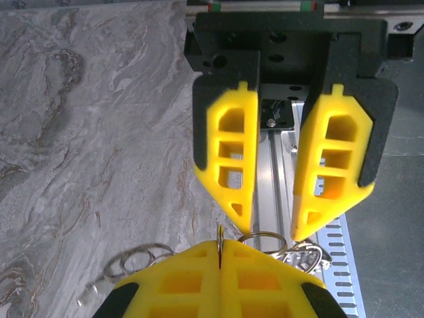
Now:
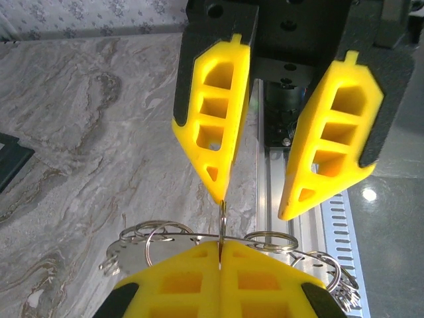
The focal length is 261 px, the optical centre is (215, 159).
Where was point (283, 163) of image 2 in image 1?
[268, 145]
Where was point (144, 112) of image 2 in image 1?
[113, 95]
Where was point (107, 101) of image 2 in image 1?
[69, 83]
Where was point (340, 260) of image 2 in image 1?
[331, 246]
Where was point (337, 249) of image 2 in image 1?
[328, 235]
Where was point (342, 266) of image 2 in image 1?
[333, 253]
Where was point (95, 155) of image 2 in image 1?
[59, 146]
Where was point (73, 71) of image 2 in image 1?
[26, 48]
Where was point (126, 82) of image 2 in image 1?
[89, 60]
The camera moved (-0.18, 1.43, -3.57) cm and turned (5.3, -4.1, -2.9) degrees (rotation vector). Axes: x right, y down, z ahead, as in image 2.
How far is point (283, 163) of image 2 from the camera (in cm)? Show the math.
Match in image 1: (268, 145)
Lens distortion: small
With the camera's turn undone = (268, 145) rotated by (-5.3, 4.1, 2.9) degrees = (288, 172)
Disparity in y = 172 - 163 = 9 px, too small to triangulate
Depth by eye ≈ 41.4 cm
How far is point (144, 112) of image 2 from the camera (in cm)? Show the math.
Match in image 1: (113, 95)
Lens distortion: small
With the camera's turn undone = (113, 95) rotated by (-5.3, 4.1, 2.9) degrees = (138, 117)
Disparity in x = 138 - 144 = -6 px, too small to triangulate
Depth by eye ≈ 50.1 cm
